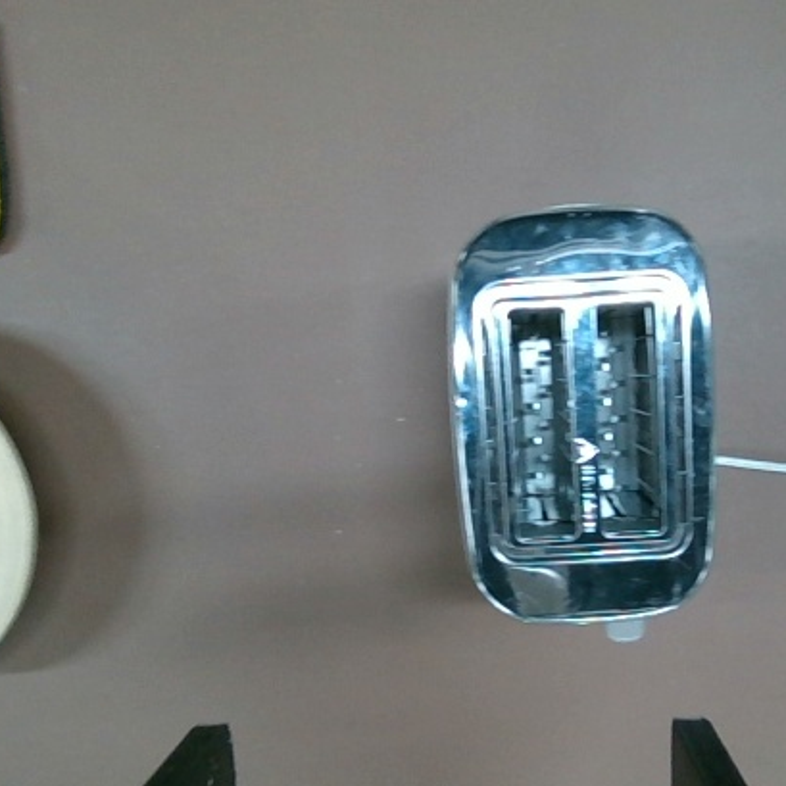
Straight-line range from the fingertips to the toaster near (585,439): 29.6 cm.
